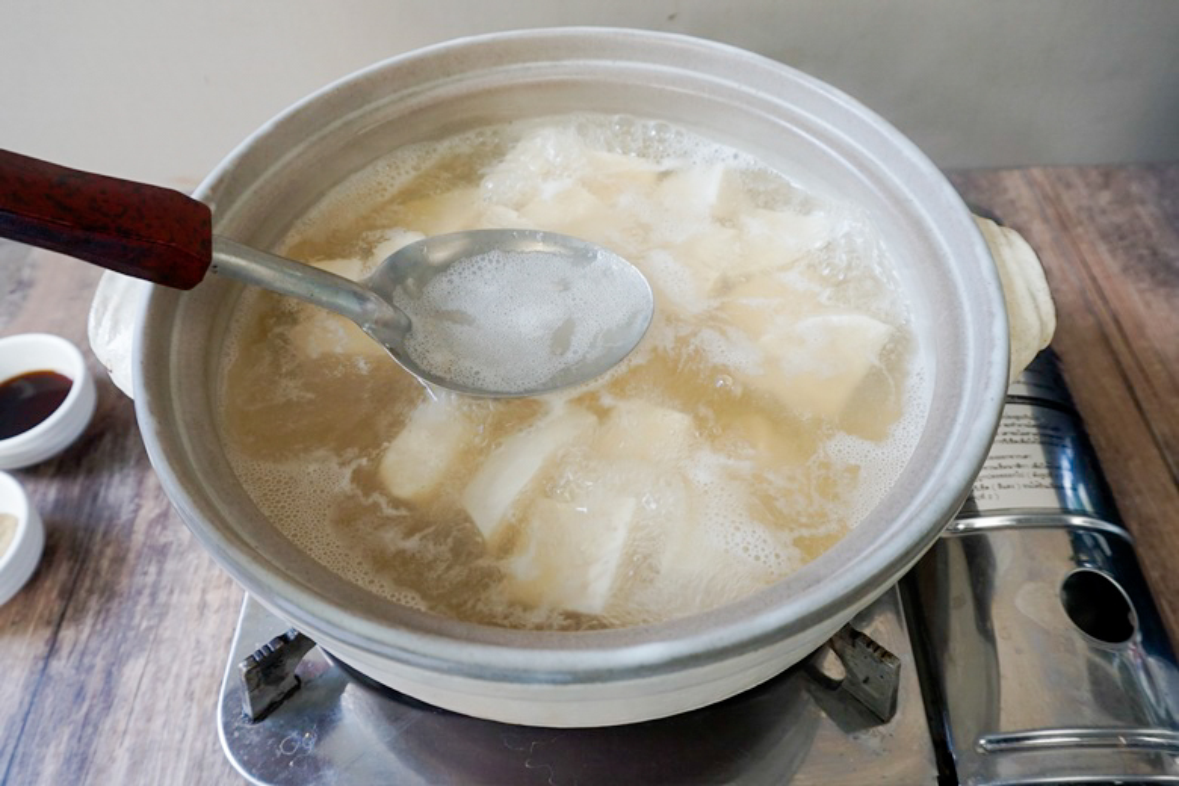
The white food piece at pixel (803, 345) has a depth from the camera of 45.4 cm.
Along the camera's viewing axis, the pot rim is 33.5 cm out.
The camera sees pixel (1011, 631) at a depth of 45.4 cm.
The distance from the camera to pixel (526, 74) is 50.3 cm.
